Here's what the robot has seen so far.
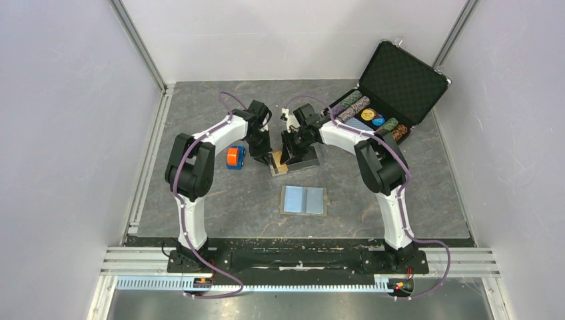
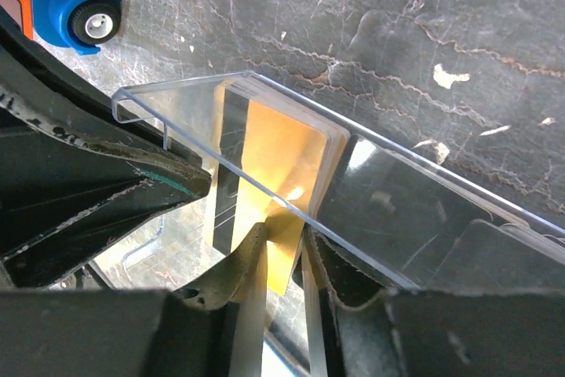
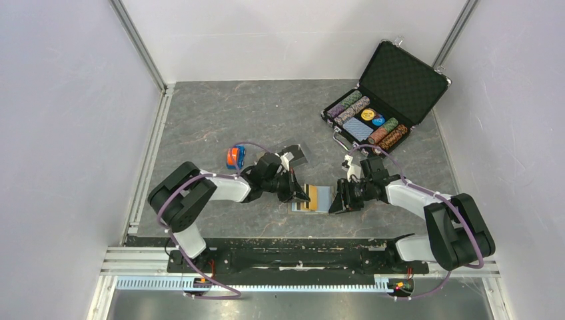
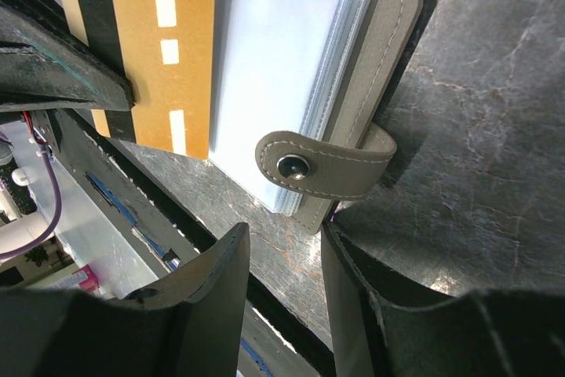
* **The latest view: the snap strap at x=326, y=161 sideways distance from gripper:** 0.5 inches to the right
